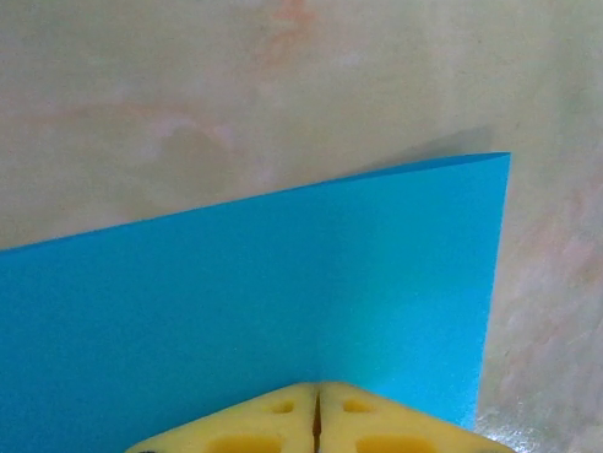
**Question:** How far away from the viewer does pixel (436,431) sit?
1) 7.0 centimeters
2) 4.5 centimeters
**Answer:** 1

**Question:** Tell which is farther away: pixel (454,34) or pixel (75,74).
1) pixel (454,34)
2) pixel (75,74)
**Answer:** 1

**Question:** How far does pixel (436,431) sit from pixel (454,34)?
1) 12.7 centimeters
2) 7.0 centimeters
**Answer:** 2

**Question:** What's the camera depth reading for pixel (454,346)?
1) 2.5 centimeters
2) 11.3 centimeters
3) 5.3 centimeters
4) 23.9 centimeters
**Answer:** 2

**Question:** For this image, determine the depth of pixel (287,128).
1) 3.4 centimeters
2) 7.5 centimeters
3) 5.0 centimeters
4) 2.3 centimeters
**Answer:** 2

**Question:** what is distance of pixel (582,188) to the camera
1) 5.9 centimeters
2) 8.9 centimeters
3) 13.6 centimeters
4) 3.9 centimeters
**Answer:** 3

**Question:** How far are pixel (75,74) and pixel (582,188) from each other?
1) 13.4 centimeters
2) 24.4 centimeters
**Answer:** 1

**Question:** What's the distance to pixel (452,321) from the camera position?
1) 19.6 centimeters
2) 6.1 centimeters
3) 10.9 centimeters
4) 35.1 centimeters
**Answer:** 3

